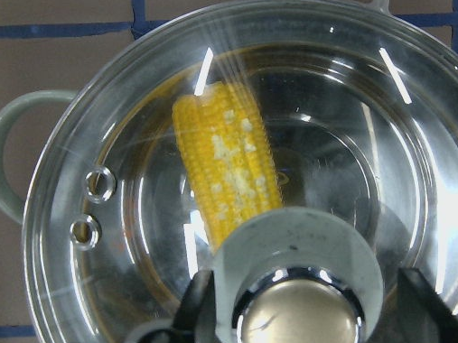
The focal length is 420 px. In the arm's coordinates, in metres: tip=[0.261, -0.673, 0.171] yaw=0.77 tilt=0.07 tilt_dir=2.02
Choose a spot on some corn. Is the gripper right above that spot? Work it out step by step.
Corn: at (225, 154)
Spot straight below the gripper: (304, 288)
Gap right in the picture ≈ -0.037 m
Gap up in the picture ≈ 0.047 m
Picture right, in the arm's axes = (cos(yaw), sin(yaw)) = (cos(0.77), sin(0.77)) = (0.718, 0.696)
Picture up, in the arm's axes = (-sin(yaw), cos(yaw)) = (-0.696, 0.718)
Move = gap right × picture right + gap up × picture up = -0.037 × (0.718, 0.696) + 0.047 × (-0.696, 0.718) = (-0.059, 0.008) m
New position = tip + move = (0.261, -0.673) + (-0.059, 0.008) = (0.202, -0.665) m
Distance to move = √((-0.059)² + 0.008²) = 0.060 m
Lined up (within 0.02 m)? 0.060 ≥ 0.02, so no
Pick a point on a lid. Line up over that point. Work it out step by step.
Lid: at (416, 154)
Spot straight below the gripper: (304, 288)
Gap right in the picture ≈ 0.069 m
Gap up in the picture ≈ 0.044 m
Picture right, in the arm's axes = (cos(yaw), sin(yaw)) = (cos(0.77), sin(0.77)) = (0.718, 0.696)
Picture up, in the arm's axes = (-sin(yaw), cos(yaw)) = (-0.696, 0.718)
Move = gap right × picture right + gap up × picture up = 0.069 × (0.718, 0.696) + 0.044 × (-0.696, 0.718) = (0.019, 0.080) m
New position = tip + move = (0.261, -0.673) + (0.019, 0.080) = (0.280, -0.593) m
Distance to move = √(0.019² + 0.080²) = 0.082 m
Lined up to begin with (within 0.02 m)? 0.082 ≥ 0.02, so no
